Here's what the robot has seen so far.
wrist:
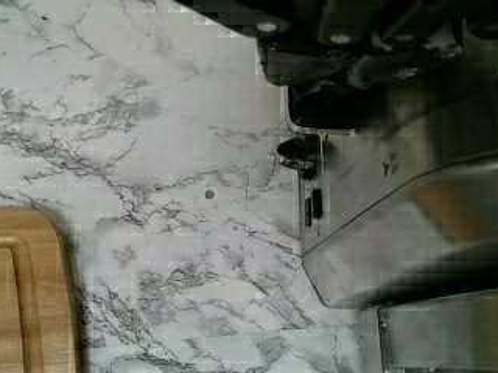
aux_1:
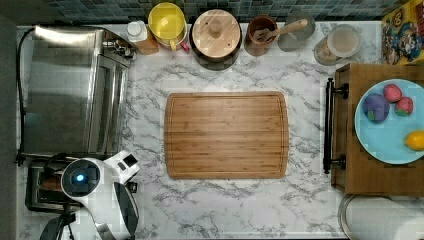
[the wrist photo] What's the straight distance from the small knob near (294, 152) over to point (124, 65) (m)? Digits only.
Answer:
0.148
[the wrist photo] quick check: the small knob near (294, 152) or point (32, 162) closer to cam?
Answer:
small knob near (294, 152)
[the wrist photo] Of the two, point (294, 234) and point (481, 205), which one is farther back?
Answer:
point (294, 234)
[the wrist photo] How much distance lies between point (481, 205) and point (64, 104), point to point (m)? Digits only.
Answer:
0.263
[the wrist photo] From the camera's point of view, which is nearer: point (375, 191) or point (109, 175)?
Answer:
point (375, 191)
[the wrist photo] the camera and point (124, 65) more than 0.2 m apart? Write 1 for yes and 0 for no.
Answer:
1
